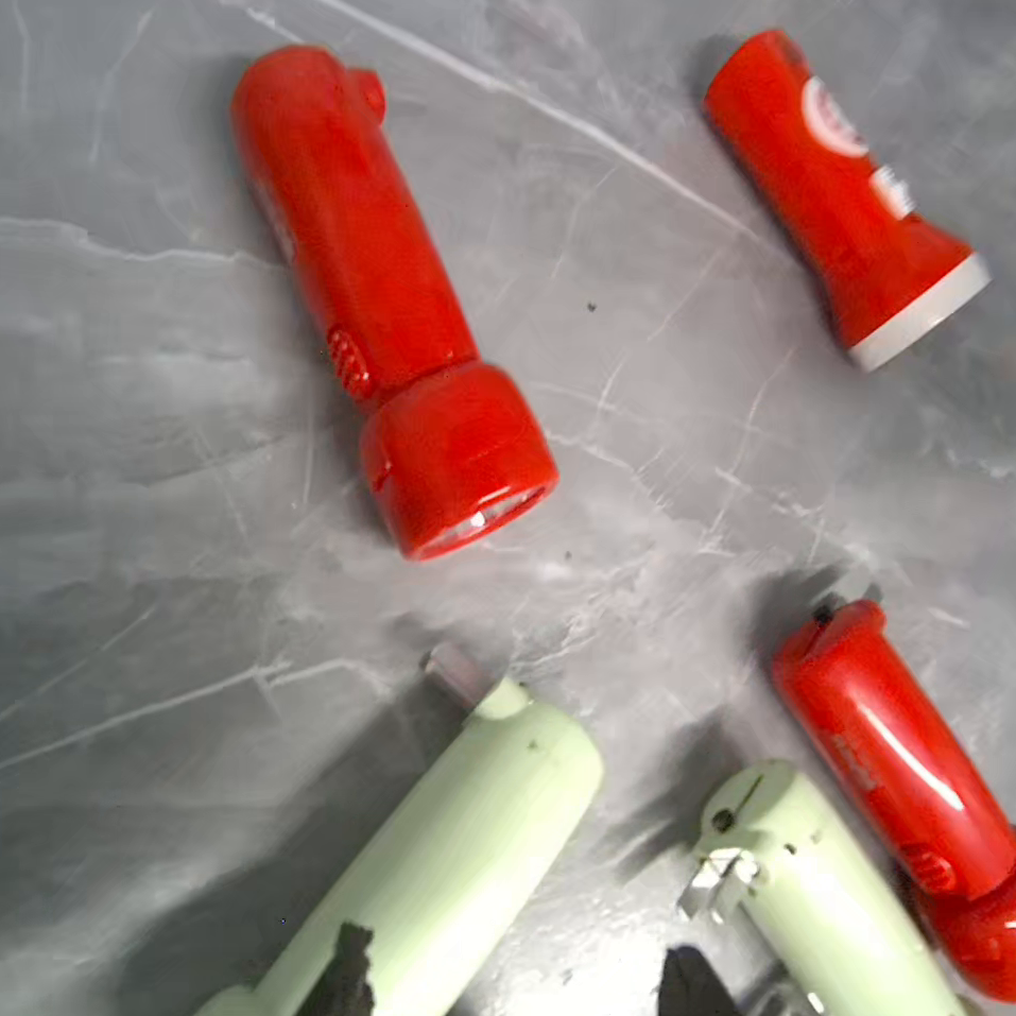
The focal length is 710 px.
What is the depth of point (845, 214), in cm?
25.3
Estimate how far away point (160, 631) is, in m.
0.171
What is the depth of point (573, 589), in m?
0.216
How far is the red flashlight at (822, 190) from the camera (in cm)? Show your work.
True size ≈ 11.6 cm
Opposite edges: (724, 65), (931, 328)
Size in the image = √((931 - 724)² + (328 - 65)²) = 335 px
Distance from the camera = focal length · true size / size in the image = 710 · 11.6 / 335 = 24.6 cm
